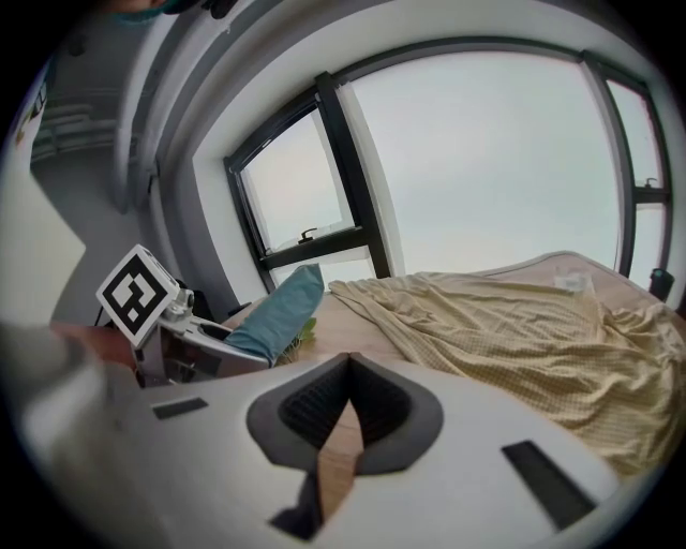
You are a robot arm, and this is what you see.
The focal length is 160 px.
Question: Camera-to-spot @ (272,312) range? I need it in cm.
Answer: 18.3 cm

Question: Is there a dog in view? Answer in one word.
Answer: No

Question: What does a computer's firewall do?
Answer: A firewall monitors network traffic and blocks connections that its rules don't allow.

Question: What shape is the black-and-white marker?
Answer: The black-and-white marker is square.

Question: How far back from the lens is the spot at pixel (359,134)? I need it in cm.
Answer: 66.3 cm

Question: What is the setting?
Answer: It is an indoor room beside large, dark-framed windows.

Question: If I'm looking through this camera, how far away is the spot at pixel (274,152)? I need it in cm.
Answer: 86.5 cm

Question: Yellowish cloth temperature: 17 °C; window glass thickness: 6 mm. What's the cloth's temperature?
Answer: The yellowish cloth's temperature is 17 °C.

